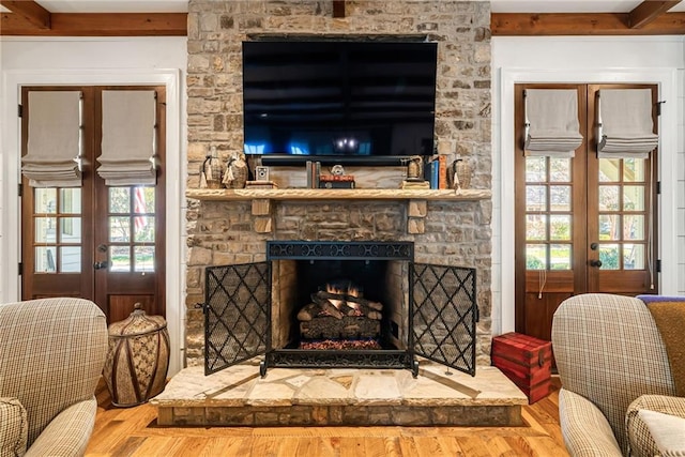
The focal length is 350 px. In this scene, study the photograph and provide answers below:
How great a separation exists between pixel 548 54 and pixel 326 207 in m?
2.32

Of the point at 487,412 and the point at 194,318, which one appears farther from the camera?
the point at 194,318

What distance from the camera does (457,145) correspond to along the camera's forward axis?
9.15 feet

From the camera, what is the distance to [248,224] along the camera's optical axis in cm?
277

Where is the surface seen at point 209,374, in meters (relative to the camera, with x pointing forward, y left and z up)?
(2.36, 0.91, -0.99)

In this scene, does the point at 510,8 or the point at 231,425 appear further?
the point at 510,8

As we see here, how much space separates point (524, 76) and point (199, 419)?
362cm

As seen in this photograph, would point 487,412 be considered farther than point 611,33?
No

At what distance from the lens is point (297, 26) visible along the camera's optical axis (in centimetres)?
275

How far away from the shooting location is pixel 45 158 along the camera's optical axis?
9.64 ft

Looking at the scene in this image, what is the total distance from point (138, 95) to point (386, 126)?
6.95 feet

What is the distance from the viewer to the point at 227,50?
9.02ft

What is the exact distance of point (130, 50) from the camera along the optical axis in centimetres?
298

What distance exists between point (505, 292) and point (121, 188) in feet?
11.2

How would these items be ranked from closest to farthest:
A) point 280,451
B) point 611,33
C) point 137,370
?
point 280,451 < point 137,370 < point 611,33

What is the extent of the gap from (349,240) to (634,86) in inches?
111

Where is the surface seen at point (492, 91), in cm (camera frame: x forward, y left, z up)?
(298, -129, 118)

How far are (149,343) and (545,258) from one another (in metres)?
3.24

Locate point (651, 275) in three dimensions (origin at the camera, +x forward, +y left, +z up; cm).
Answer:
(299, -266, -41)

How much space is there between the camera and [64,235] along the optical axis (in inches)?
119

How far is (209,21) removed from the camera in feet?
8.96

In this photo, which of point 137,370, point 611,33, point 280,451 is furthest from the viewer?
point 611,33

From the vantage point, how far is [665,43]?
9.82ft
